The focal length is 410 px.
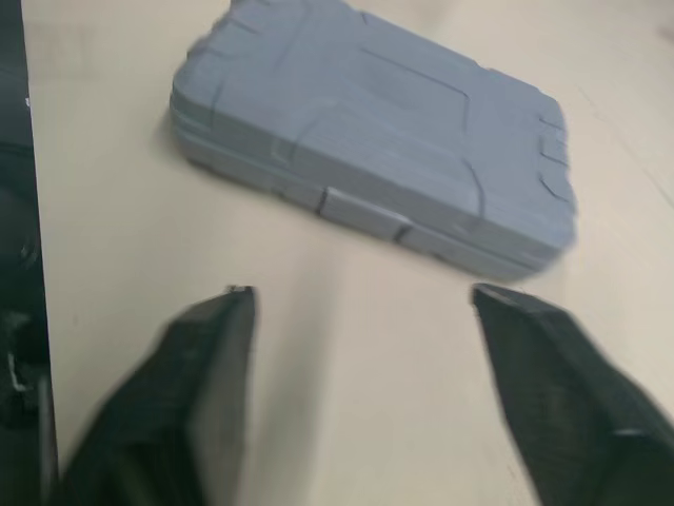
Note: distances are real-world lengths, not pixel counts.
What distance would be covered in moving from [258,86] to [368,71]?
0.200 feet

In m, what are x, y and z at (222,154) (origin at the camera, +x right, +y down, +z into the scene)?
(-0.054, -0.043, 0.193)

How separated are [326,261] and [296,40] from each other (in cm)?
11.3

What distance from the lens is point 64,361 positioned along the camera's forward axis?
0.516 ft

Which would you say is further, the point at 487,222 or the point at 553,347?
the point at 487,222

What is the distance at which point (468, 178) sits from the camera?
0.199 m

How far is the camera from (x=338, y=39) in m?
0.223

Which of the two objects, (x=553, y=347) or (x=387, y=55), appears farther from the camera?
(x=387, y=55)

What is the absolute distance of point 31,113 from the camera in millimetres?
200

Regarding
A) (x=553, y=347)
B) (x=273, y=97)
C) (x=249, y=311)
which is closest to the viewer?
(x=553, y=347)

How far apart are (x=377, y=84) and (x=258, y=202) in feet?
0.278

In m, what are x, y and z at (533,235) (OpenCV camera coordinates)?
(0.091, -0.005, 0.195)

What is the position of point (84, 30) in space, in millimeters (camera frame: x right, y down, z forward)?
(-143, -121, 234)

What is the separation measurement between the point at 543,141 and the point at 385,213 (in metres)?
0.103

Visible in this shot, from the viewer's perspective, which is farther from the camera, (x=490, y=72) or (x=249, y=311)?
(x=490, y=72)

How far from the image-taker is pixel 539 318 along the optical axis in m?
0.071

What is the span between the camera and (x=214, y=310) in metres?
0.080

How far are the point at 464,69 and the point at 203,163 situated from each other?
6.23 inches

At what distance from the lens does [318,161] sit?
0.185 meters

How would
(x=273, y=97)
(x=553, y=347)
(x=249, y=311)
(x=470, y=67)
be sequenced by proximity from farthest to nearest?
(x=470, y=67)
(x=273, y=97)
(x=249, y=311)
(x=553, y=347)

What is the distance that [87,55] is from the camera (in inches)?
8.88

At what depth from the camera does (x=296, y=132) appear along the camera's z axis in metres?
0.182

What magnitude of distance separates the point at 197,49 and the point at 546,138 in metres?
0.187
